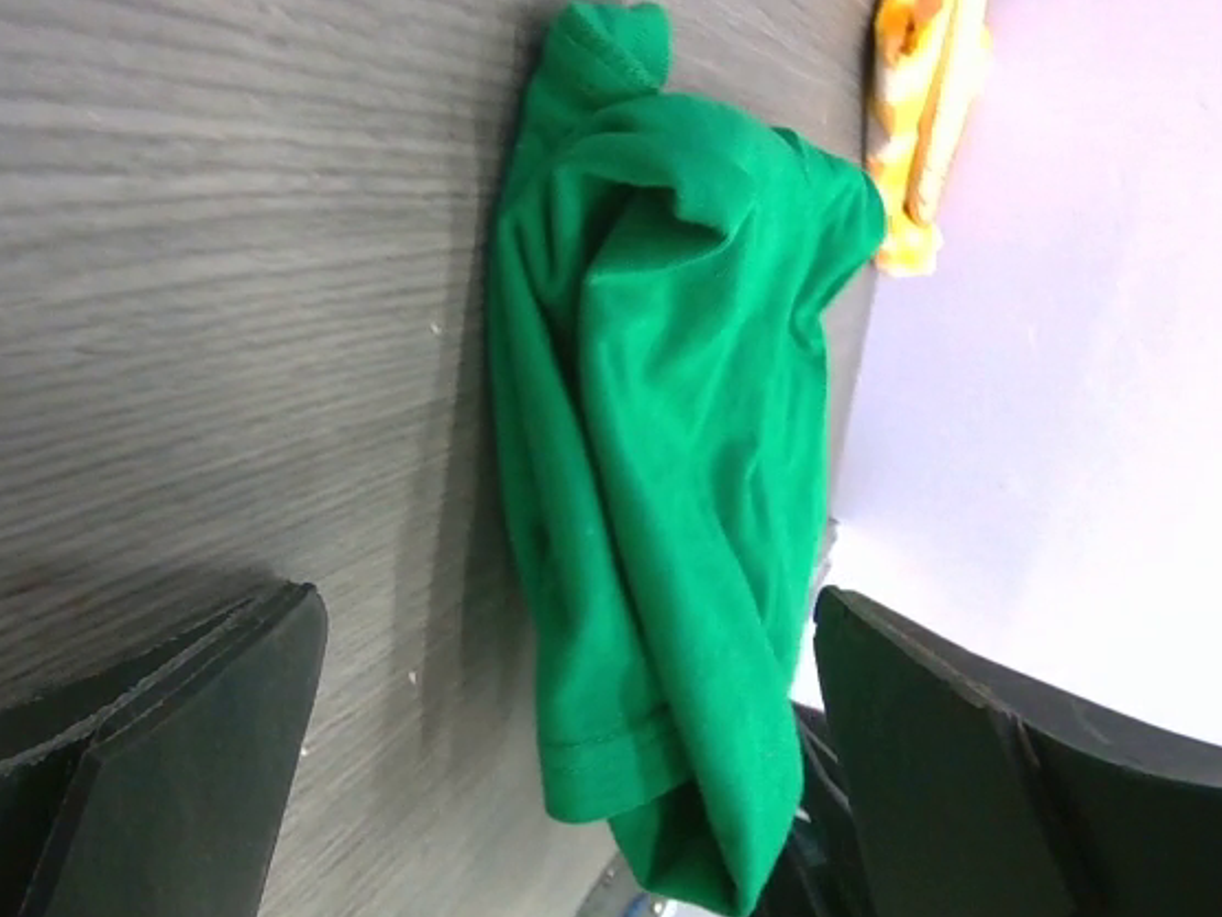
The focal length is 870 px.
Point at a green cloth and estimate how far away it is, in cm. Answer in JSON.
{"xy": [675, 240], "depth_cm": 17.9}
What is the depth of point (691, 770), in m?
0.199
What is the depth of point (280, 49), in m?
0.123
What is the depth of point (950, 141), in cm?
59.1
